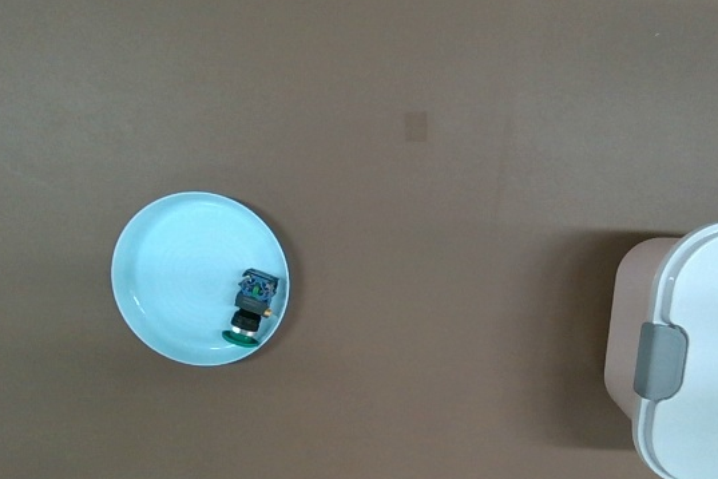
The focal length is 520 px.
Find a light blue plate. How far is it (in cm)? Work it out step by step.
Location: (185, 249)
Edges: (136, 215), (264, 342)
Apparent size = sqrt((264 - 136)^2 + (342 - 215)^2) = 180 px
Actual size: about 18.6 cm
Depth = focal length * actual size / apparent size = 520 * 18.6 / 180 = 53.7 cm
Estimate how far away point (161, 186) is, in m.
0.541
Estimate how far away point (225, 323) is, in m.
0.569
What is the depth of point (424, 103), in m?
0.533
